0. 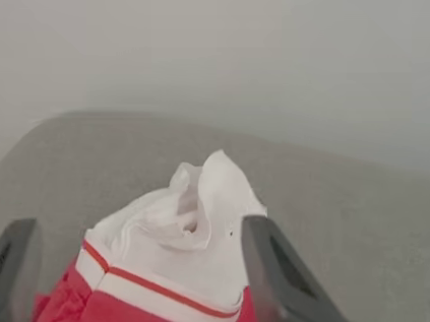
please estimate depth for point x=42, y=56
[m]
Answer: Roughly 0.546 meters.
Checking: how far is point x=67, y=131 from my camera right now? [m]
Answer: Its depth is about 0.440 meters.
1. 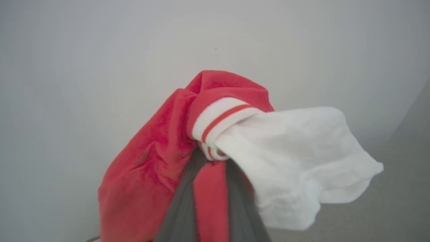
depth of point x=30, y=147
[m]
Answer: About 0.395 meters.
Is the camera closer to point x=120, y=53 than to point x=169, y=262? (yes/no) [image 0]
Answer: No.
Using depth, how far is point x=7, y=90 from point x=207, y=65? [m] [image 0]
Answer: Straight line: 0.251 meters.
